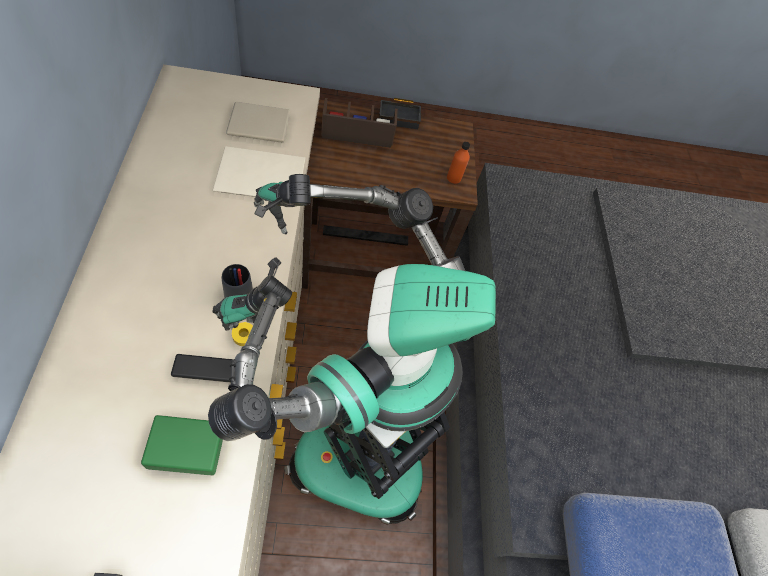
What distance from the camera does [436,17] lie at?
3.255 meters

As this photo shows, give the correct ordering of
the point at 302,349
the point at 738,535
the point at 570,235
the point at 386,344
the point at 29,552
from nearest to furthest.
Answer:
the point at 386,344 → the point at 29,552 → the point at 738,535 → the point at 570,235 → the point at 302,349

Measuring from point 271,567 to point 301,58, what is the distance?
3007 millimetres

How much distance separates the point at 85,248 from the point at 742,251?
275.3 cm

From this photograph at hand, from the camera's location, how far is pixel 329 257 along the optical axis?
300.3 cm

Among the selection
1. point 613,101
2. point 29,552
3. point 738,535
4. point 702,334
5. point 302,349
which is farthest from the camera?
point 613,101

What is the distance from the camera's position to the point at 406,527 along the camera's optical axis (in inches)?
91.81

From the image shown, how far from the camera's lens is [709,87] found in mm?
3583

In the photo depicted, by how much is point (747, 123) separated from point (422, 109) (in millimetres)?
2346

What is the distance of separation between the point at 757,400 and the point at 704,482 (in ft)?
1.553

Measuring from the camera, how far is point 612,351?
7.059 ft

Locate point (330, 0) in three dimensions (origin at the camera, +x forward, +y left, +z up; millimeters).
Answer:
(3196, 322, 1731)

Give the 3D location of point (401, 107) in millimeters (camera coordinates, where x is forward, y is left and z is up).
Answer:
(2418, -80, 822)

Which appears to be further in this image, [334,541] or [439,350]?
[334,541]

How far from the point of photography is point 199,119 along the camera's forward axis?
2041mm

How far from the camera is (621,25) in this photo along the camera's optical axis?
3.243m

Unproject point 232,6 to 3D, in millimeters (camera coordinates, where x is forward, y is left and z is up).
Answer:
(3199, 913, 1697)

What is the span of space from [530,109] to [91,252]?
10.267 ft

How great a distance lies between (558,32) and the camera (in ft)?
10.829

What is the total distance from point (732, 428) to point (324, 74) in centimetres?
310.3

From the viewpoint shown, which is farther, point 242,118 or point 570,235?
point 570,235

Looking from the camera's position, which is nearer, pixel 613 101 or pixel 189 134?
pixel 189 134

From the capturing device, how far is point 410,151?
2330mm
